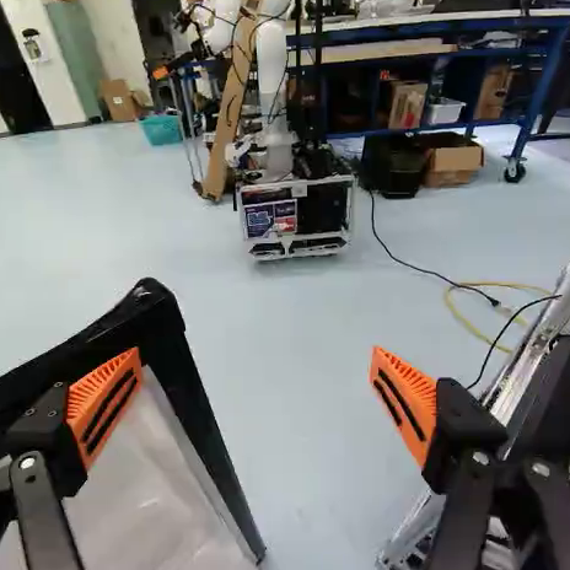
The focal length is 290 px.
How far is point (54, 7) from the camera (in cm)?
458.5
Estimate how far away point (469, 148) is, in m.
2.07
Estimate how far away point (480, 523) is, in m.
0.09
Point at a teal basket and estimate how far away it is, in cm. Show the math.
Location: (161, 128)
Edge pixels: (144, 132), (178, 127)
Span in the image = √((178 − 144)² + (132 − 127)²) = 34 px
Real span ≈ 46.3 cm
Distance = focal length × real span ÷ span in the image = 290 × 46.3 ÷ 34 = 394.9 cm
